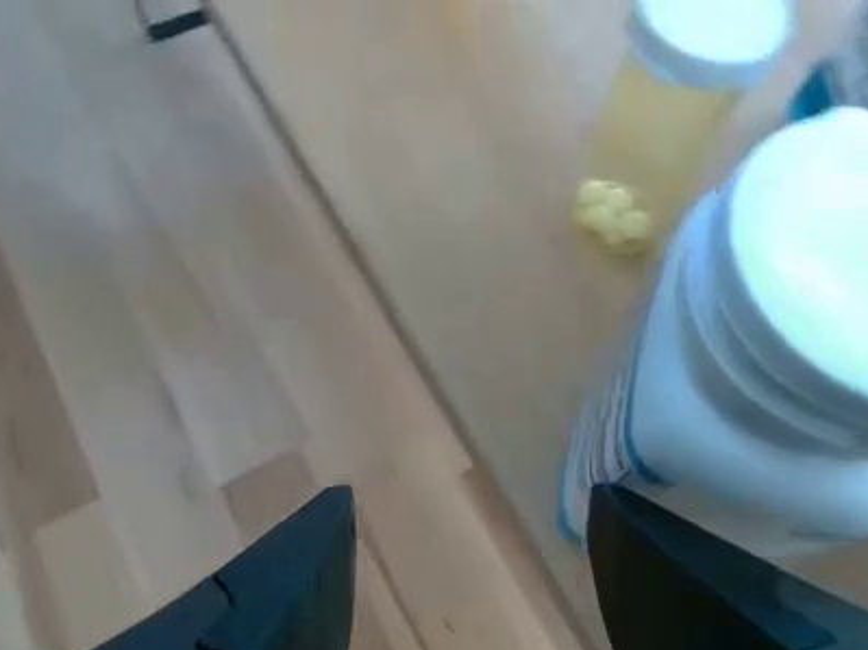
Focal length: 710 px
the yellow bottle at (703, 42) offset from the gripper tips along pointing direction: 3.5cm
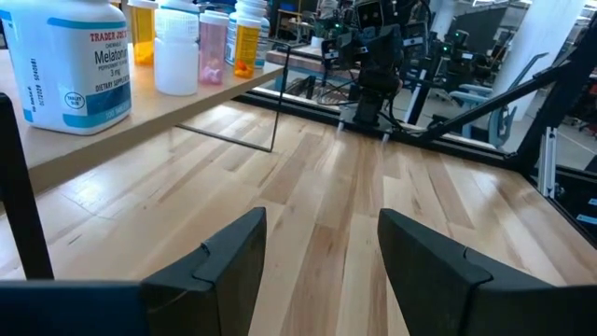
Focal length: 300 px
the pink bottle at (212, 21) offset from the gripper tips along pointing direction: 20.8cm
